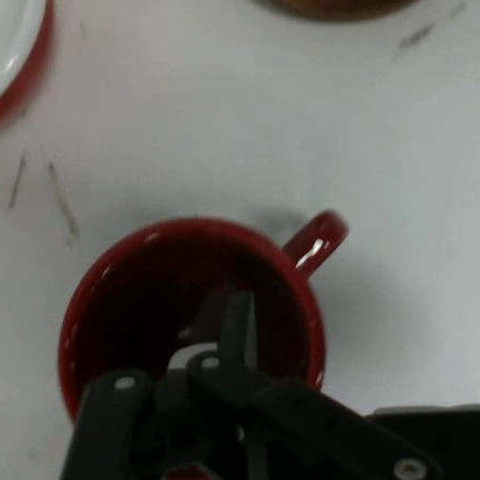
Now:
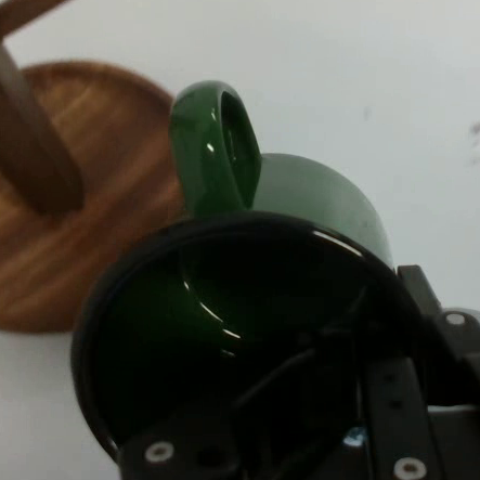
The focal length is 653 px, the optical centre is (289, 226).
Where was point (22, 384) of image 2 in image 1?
[318, 57]
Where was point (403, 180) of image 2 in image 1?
out of view
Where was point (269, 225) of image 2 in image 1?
moved
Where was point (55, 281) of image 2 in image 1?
out of view
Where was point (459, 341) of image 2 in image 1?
on the gripper
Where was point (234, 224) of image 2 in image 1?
moved
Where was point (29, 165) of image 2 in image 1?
out of view
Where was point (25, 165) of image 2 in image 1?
out of view
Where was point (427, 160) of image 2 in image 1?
out of view
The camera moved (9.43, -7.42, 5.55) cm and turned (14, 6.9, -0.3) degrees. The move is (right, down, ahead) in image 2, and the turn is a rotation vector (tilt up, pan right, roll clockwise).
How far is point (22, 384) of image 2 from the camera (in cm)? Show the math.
Match in image 1: (318, 57)
Lens distortion: small
Without the rotation = (318, 57) rotated by (-14, -6.9, 0.3) degrees = (240, 220)
Disparity in x = 240 - 22 = 218 px
Pixels from centre = 240 - 289 = -49 px
Depth = (focal length * move right - pixels from centre * move ahead) / disparity = (653 * 9.43 - (-49) * 5.55) / 218 = (6157.79 - (-271.95)) / 218 = 6429.74 / 218 = 29.5 cm
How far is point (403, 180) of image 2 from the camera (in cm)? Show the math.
Match in image 1: out of view, so can't triangulate
Depth: about 37.4 cm
